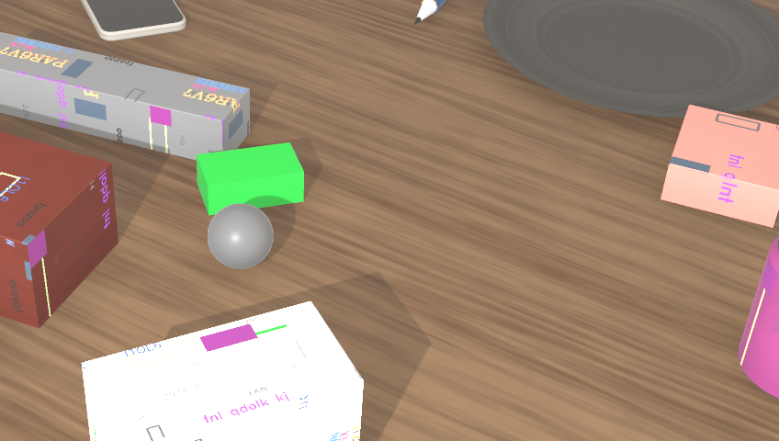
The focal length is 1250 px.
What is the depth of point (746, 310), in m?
0.761
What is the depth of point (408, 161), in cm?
86.7
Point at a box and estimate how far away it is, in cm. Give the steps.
Location: (120, 98)
Edge pixels: (112, 139), (129, 62)
Size in the image = √((129 − 112)² + (139 − 62)²) = 79 px
True size ≈ 5.7 cm
Depth = focal length × true size ÷ size in the image = 1250 × 5.7 ÷ 79 = 90.2 cm
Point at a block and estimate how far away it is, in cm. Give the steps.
Location: (250, 177)
Edge pixels: (198, 185), (303, 171)
Size in the image = √((303 − 198)² + (185 − 171)²) = 106 px
True size ≈ 6.8 cm
Depth = focal length × true size ÷ size in the image = 1250 × 6.8 ÷ 106 = 80.2 cm
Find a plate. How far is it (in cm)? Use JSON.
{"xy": [642, 51], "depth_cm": 100.6}
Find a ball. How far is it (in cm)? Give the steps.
Location: (240, 236)
Edge pixels: (208, 236), (273, 236)
Size in the image = 273 − 208 = 65 px
True size ≈ 3.9 cm
Depth = focal length × true size ÷ size in the image = 1250 × 3.9 ÷ 65 = 75.0 cm
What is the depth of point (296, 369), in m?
0.594
